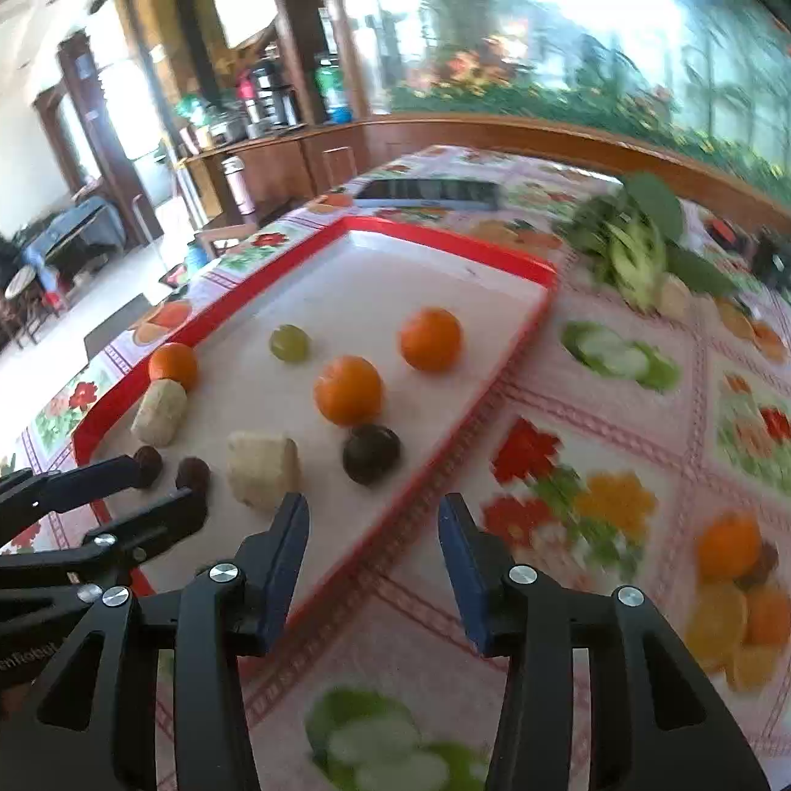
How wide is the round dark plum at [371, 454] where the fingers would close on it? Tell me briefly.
The round dark plum at [371, 454]: about 2.9 cm.
